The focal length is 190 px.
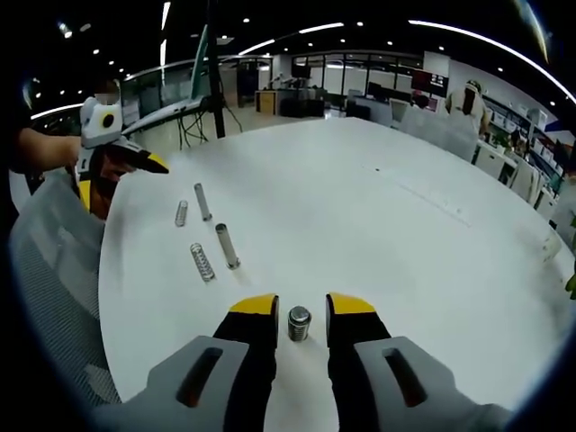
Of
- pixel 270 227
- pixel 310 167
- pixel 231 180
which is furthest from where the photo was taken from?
pixel 310 167

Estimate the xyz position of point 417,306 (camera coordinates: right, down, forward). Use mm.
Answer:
(132, 101, 158)

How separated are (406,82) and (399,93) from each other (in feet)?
1.953

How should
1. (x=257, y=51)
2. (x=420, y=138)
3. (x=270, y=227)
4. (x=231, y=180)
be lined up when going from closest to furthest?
1. (x=270, y=227)
2. (x=231, y=180)
3. (x=420, y=138)
4. (x=257, y=51)

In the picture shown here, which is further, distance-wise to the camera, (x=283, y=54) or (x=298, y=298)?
(x=283, y=54)

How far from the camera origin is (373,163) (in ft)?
1.491

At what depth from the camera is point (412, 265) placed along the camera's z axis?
203 mm

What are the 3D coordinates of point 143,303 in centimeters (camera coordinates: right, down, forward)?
(-17.4, 10.4, 14.8)

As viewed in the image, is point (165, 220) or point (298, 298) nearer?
point (298, 298)

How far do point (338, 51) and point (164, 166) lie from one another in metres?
6.241

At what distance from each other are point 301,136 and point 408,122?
757mm

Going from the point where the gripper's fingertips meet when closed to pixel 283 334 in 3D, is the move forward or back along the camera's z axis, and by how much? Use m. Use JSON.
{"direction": "forward", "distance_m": 0.020}

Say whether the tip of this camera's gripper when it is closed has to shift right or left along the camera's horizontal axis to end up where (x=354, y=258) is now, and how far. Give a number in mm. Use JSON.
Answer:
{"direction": "right", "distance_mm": 66}

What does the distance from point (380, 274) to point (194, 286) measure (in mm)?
210

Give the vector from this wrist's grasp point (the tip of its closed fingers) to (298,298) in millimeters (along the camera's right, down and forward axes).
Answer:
(-1, 23, 51)

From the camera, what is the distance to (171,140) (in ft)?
9.289

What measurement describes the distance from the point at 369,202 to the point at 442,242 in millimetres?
144

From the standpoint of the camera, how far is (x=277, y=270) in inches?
8.01

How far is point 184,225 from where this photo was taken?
25.7 centimetres

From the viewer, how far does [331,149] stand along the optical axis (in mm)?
517

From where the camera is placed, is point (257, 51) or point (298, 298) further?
point (257, 51)

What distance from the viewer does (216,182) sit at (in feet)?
1.189

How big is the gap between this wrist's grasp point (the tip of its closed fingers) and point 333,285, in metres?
0.074

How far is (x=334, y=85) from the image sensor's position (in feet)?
15.389

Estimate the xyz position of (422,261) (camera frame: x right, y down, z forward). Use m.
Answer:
(0.168, 0.064, 0.207)

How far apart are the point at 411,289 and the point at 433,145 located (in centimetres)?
90.9

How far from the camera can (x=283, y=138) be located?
60.3cm
